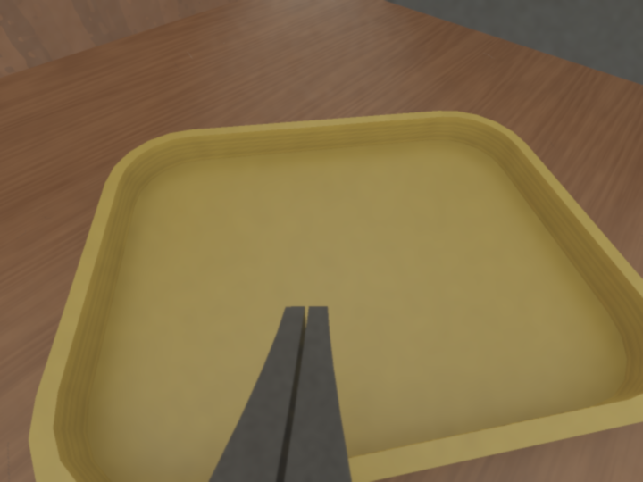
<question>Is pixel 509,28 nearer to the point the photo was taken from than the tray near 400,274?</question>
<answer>No</answer>
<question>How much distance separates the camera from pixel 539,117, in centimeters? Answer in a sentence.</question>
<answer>From the viewpoint of this photo, pixel 539,117 is 29.0 cm away.</answer>
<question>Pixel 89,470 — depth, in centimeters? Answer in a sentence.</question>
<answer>Along the camera's viewing axis, pixel 89,470 is 12.1 cm out.</answer>
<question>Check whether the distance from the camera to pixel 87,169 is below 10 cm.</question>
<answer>No</answer>
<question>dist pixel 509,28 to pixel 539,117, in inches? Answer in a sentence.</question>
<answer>As the crow flies, pixel 509,28 to pixel 539,117 is 11.6 in.</answer>
